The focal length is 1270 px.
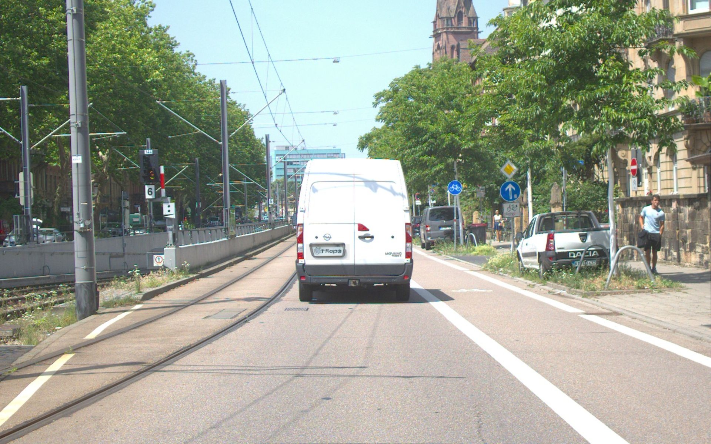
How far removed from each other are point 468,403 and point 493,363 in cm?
288

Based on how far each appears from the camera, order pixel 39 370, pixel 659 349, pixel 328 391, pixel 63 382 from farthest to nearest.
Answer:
pixel 659 349
pixel 39 370
pixel 63 382
pixel 328 391

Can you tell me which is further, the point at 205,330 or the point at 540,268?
the point at 540,268

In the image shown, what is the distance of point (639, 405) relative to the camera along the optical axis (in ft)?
33.5

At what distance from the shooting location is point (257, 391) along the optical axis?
11041 mm

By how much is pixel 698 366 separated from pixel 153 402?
5745 mm

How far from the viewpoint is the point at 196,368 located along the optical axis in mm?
12623

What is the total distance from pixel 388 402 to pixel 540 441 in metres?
2.11

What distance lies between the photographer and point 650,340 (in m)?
15.6

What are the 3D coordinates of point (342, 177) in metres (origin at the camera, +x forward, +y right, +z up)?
(21.37, -0.18, 0.67)

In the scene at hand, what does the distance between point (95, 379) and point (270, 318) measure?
7521 millimetres

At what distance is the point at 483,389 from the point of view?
11071 mm

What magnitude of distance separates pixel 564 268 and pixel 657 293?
14.4ft

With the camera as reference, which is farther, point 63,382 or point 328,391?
point 63,382

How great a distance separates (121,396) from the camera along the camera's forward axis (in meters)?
10.6

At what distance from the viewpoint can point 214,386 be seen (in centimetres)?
1138

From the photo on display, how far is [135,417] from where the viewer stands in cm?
959

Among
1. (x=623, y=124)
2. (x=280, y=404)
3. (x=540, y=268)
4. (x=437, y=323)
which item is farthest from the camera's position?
(x=540, y=268)

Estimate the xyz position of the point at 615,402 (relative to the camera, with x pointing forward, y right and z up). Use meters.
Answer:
(10.30, 2.13, -1.50)

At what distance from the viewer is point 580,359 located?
13.4m

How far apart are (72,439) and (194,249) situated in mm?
25902

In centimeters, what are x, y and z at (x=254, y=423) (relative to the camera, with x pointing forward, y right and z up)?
(932, -72, -150)

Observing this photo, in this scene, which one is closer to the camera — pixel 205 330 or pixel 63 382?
pixel 63 382
